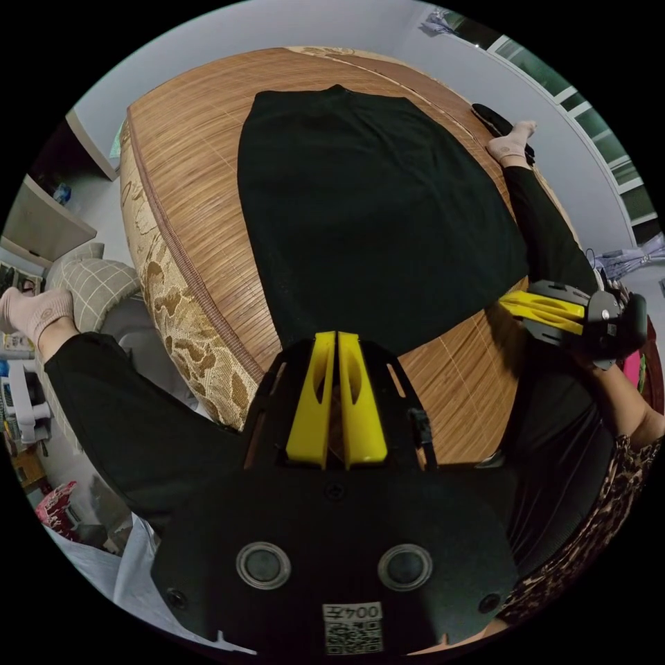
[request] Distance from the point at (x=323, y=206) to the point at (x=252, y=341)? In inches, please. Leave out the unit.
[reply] 10.1
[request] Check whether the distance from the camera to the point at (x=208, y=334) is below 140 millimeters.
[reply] No.
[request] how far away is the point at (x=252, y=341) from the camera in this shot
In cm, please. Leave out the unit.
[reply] 26.9
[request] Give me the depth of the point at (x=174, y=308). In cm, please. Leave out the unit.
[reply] 25.8
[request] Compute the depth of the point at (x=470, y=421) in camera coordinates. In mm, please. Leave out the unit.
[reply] 347
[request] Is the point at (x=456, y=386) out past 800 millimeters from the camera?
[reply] No.
